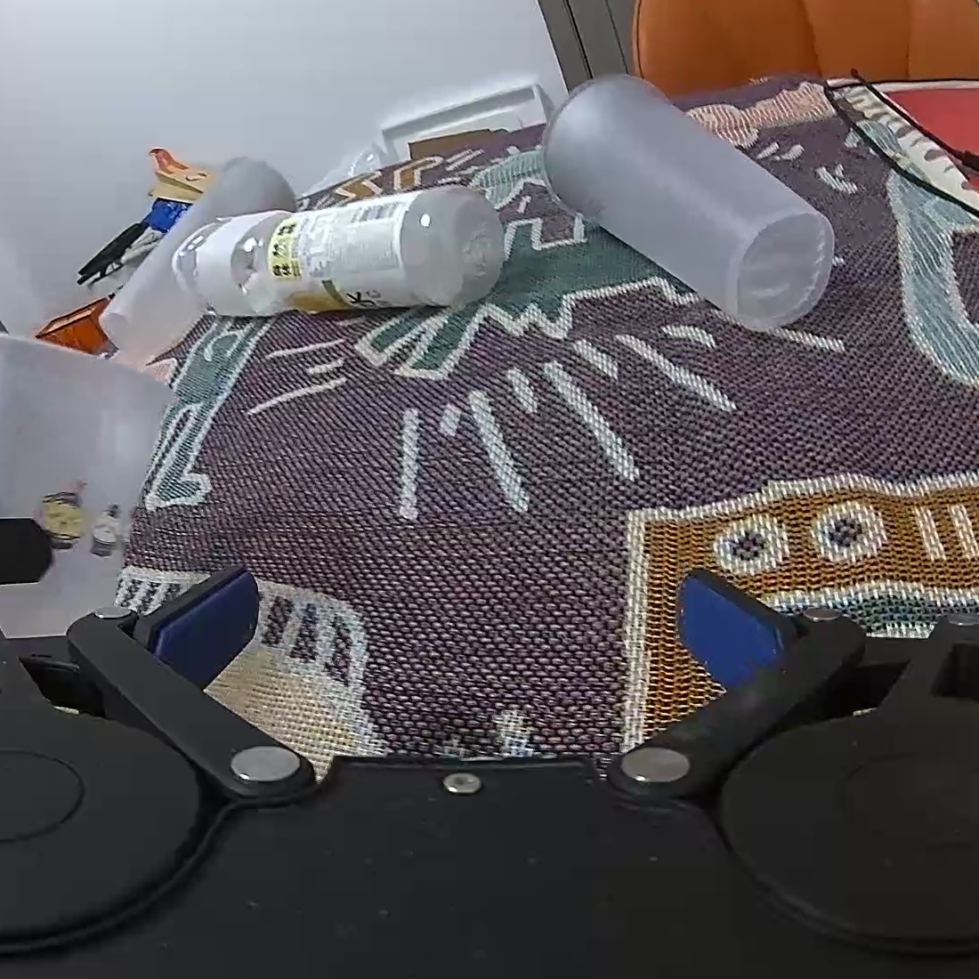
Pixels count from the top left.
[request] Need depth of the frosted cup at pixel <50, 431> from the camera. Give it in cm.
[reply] 16.2 centimeters
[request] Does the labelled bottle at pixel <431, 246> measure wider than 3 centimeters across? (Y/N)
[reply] Y
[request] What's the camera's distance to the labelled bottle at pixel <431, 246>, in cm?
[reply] 31.0 centimeters
